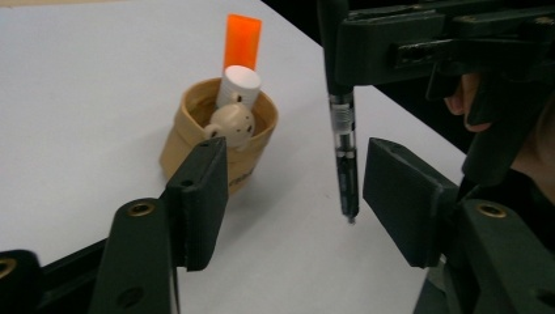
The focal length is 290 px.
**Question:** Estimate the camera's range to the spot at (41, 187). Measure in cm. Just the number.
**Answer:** 20.2

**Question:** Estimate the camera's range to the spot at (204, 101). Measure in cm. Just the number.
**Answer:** 22.8

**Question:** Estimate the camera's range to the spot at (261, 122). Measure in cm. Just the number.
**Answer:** 24.2

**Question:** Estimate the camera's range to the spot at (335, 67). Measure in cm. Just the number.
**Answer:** 11.3

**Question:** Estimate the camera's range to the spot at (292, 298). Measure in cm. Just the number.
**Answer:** 21.6

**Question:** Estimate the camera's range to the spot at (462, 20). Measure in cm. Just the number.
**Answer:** 10.5

